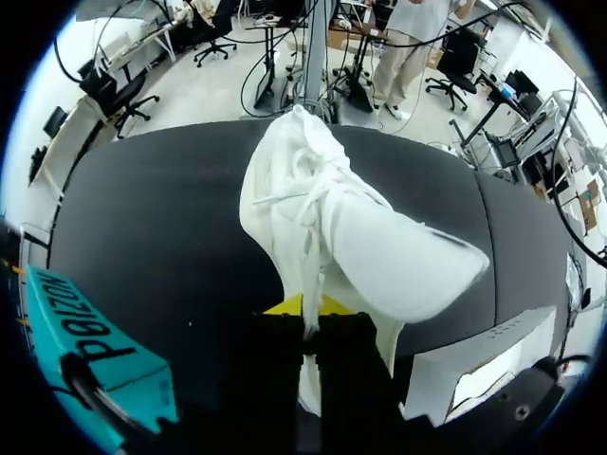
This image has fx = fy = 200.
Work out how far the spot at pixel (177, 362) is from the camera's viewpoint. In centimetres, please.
approx. 18.3 centimetres
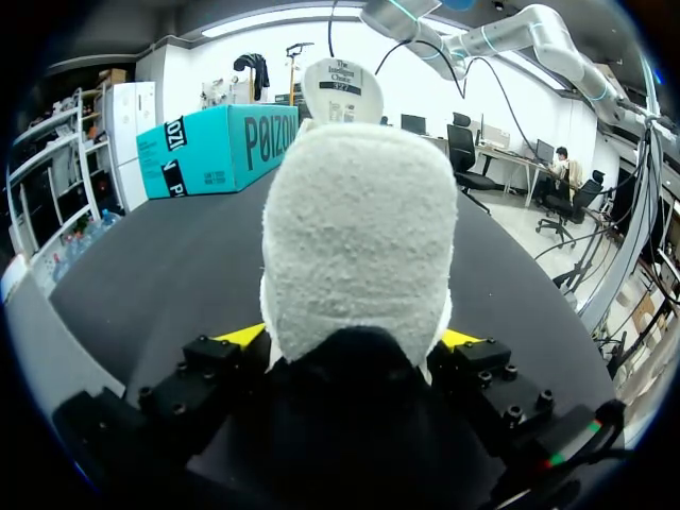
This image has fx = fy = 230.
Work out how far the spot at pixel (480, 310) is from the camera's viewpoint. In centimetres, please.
approx. 14.8 centimetres
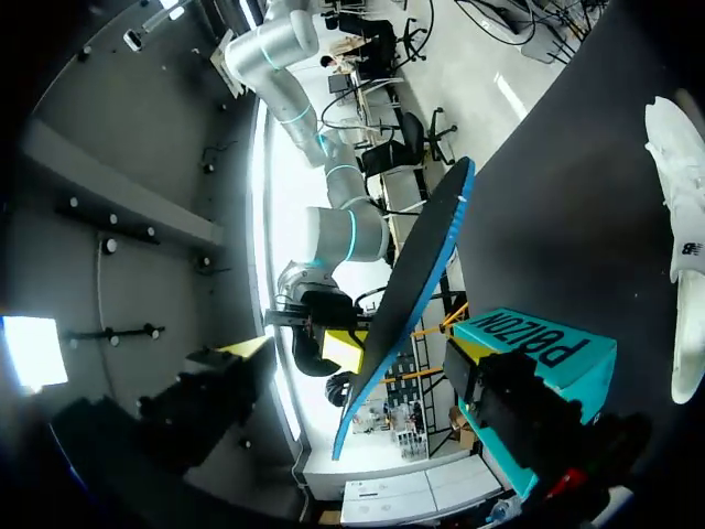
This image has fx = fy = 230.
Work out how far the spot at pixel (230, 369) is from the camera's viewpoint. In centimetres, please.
approx. 6.4 centimetres
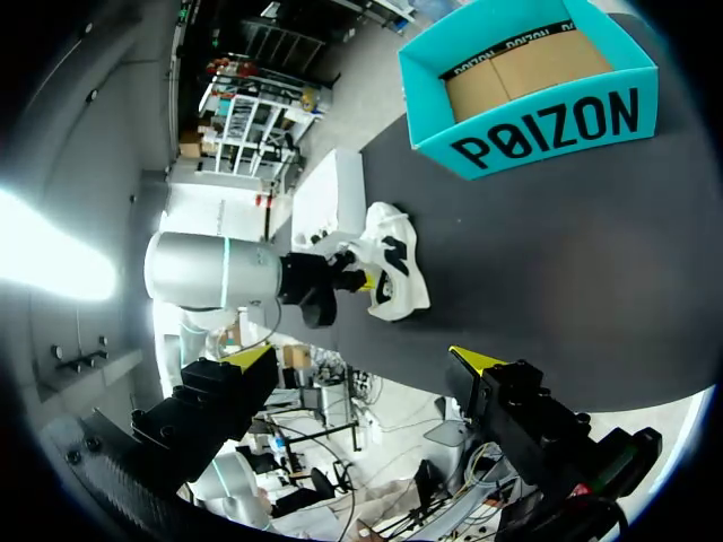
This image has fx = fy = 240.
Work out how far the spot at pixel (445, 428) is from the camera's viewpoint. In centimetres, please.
approx. 98.1 centimetres
